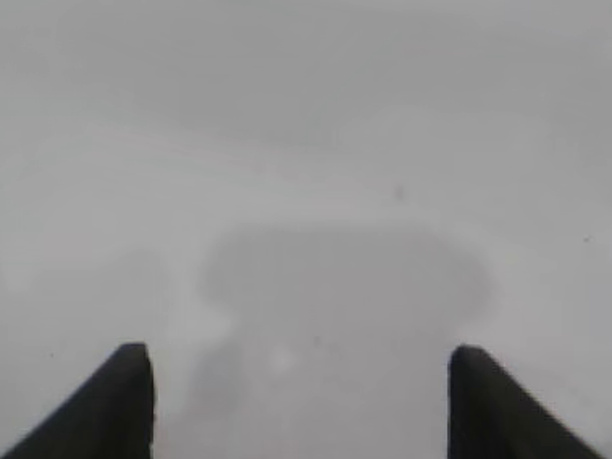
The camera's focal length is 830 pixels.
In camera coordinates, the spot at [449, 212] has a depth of 0.221 m.
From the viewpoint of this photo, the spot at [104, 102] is 0.232 m away.
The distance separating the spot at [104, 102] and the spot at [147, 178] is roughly 0.026 m.
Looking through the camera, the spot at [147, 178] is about 0.229 m away.
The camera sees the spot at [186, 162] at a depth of 0.228 m.
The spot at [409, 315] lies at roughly 0.218 m from the camera.
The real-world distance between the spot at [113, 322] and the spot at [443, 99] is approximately 0.108 m.
